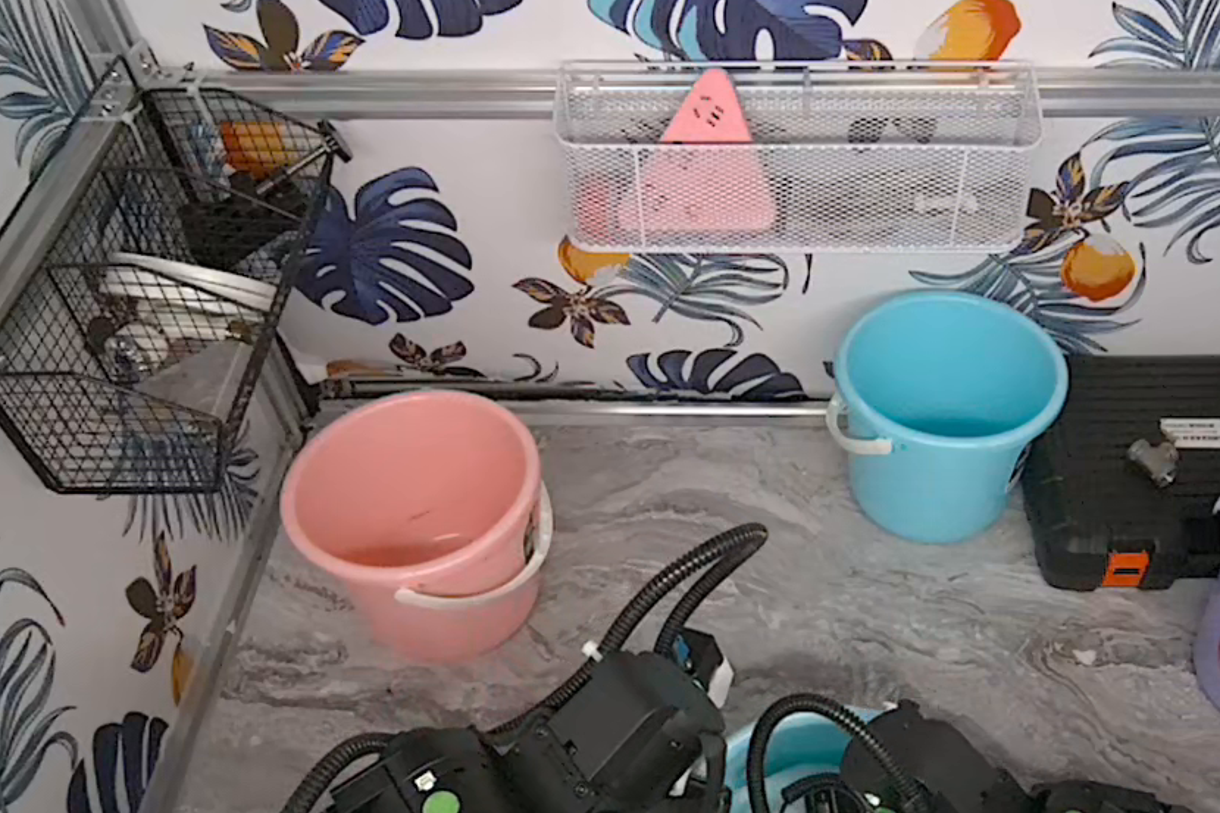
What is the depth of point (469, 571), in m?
0.89
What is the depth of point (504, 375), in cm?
129.3
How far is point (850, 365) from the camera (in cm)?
103.5
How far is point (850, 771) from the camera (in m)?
0.61
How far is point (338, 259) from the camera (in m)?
1.13
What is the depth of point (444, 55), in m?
0.93
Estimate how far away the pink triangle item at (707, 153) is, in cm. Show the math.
Edge pixels: (707, 71), (707, 235)
True span ≈ 13.3 cm
Span in the image = 235 − 71 = 164 px
Focal length ≈ 1100 px
Depth = focal length × true span / span in the image = 1100 × 13.3 / 164 = 89.2 cm
